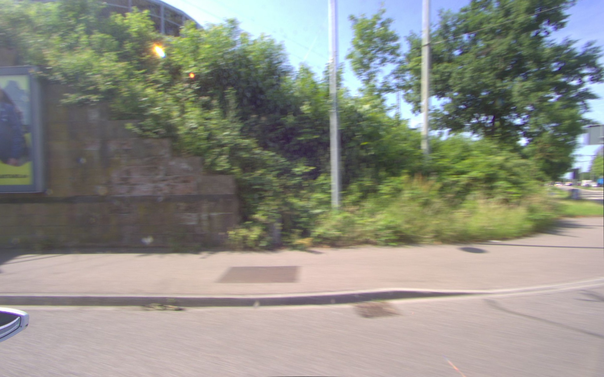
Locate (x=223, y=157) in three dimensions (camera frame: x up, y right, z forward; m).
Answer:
(0.84, -1.89, 7.36)

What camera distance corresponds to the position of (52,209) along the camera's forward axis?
7.42 m

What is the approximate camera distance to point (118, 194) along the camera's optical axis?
24.3 ft

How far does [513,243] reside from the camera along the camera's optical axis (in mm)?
7873

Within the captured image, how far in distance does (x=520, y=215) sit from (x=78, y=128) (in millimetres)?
12241

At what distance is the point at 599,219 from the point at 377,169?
12.8 m

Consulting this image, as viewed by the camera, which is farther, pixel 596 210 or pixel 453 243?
pixel 596 210

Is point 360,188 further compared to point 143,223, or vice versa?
point 360,188

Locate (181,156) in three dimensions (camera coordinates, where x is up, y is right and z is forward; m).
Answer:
(0.86, -2.86, 7.31)

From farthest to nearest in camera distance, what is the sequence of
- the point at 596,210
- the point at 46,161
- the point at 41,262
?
the point at 596,210 > the point at 46,161 > the point at 41,262

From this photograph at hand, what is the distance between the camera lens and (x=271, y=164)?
8.89m

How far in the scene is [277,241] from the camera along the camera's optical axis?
725 centimetres

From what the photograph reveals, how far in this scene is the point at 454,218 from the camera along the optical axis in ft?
27.2

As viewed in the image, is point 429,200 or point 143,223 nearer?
point 143,223

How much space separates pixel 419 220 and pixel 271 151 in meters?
4.77

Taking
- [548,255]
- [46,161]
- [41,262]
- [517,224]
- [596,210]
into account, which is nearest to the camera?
[41,262]

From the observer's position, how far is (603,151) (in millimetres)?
13614

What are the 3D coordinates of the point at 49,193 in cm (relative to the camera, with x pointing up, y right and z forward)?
(3, -615, 751)

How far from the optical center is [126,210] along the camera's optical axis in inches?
288

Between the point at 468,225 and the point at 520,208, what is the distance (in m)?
3.12

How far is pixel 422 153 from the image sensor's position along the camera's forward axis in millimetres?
12179

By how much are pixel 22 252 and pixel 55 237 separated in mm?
636

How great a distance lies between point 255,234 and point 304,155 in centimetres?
396
